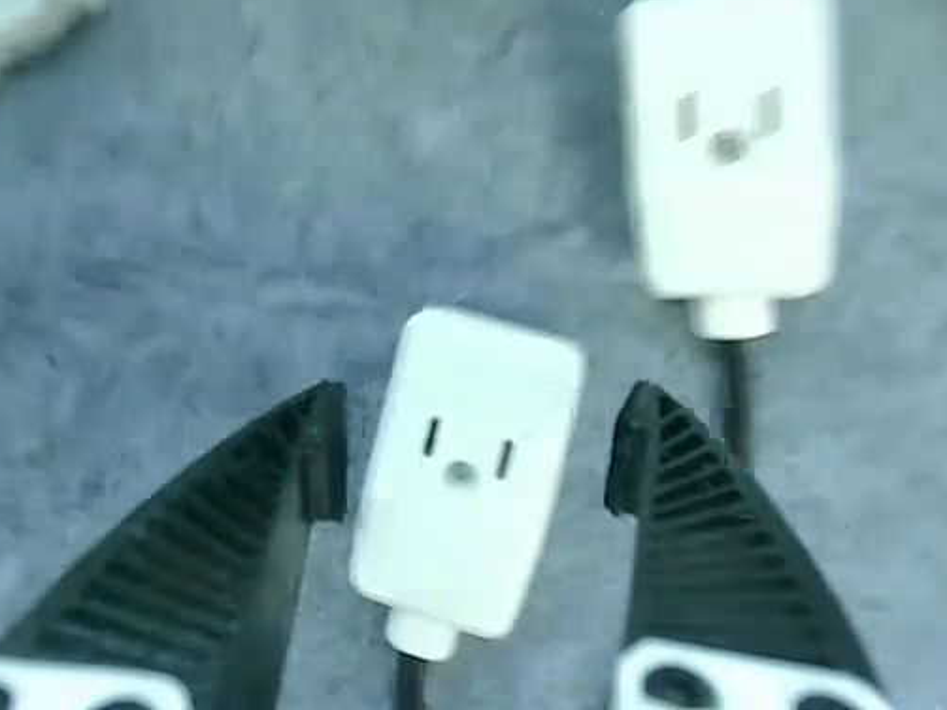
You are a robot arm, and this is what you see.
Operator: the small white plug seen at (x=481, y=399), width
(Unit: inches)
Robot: about 1.3 inches
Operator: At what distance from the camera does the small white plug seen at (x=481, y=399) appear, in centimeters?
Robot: about 15.1 centimeters
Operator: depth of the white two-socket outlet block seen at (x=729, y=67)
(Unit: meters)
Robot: about 0.156 meters
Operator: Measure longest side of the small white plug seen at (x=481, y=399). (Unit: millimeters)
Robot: about 61 millimeters
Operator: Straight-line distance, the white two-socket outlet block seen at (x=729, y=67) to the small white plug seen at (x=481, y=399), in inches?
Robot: about 3.0 inches
